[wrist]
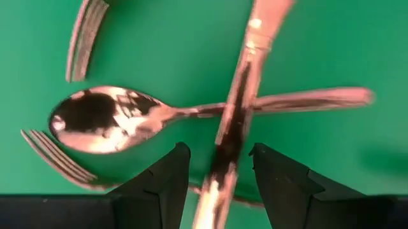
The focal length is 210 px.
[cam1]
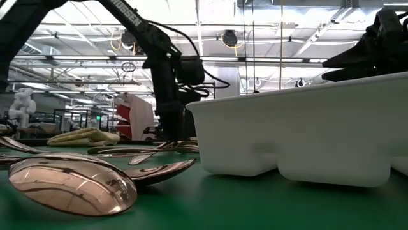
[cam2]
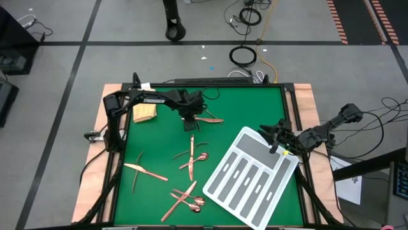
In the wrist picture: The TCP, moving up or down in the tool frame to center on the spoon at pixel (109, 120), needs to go 1.9 centimetres up.
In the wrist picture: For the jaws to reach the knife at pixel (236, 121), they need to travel 0.6 centimetres to the right, 1.7 centimetres up and 0.3 centimetres forward.
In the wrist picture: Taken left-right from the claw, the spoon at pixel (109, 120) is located 5.7 centimetres to the left.
